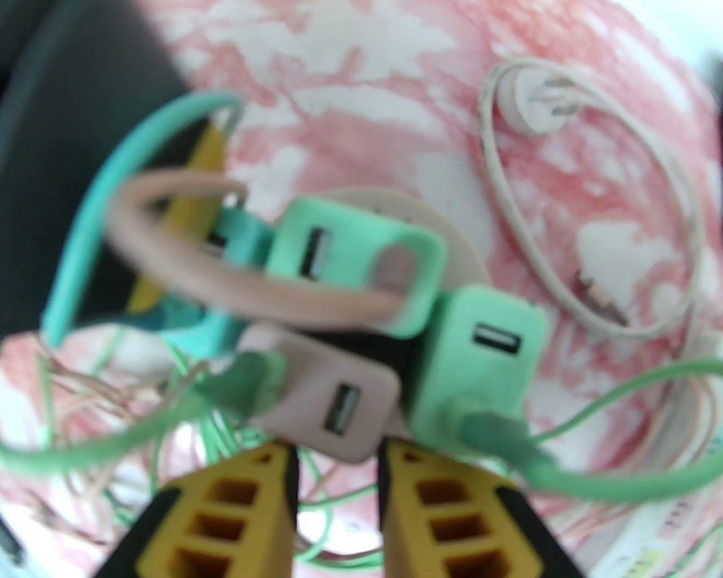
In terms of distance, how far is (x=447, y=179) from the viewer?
165 mm

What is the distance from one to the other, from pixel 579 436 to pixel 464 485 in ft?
0.424

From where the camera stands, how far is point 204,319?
0.284ft

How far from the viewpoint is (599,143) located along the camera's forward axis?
159 mm

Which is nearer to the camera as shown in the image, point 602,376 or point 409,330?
point 409,330

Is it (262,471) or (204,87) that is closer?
(262,471)

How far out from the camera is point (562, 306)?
0.502 ft

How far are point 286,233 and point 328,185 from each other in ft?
0.289

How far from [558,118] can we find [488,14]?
92 millimetres

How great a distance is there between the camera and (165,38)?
19.5cm

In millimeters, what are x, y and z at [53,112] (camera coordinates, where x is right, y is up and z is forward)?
(-35, 20, 33)

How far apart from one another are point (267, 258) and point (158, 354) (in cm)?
11.0

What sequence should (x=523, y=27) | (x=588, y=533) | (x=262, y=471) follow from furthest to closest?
1. (x=523, y=27)
2. (x=588, y=533)
3. (x=262, y=471)

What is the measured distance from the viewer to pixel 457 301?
0.264ft

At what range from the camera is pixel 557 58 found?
0.548ft

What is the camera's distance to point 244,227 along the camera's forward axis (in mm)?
92

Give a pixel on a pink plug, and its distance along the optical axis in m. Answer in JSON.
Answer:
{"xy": [334, 406], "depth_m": 0.079}

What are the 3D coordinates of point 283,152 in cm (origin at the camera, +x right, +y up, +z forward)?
(-2.6, 5.9, 17.4)
